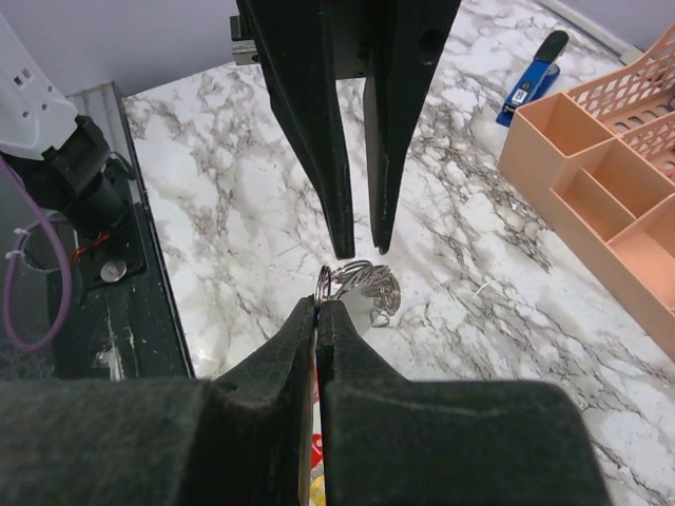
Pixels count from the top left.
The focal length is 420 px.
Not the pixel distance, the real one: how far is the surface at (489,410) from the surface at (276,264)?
about 0.44 metres
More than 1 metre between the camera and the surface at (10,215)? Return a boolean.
false
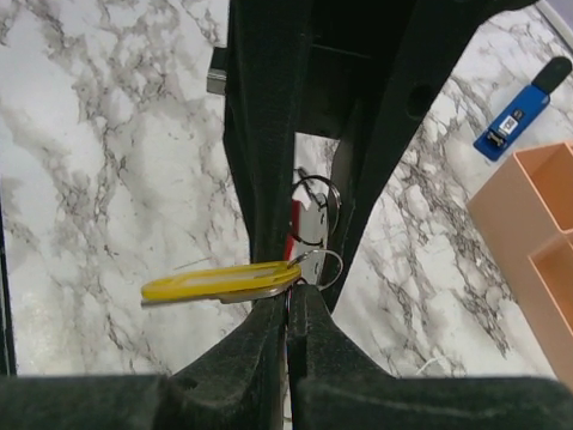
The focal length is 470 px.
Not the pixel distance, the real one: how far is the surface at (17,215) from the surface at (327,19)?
about 0.35 metres
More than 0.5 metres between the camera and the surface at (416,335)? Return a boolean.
false
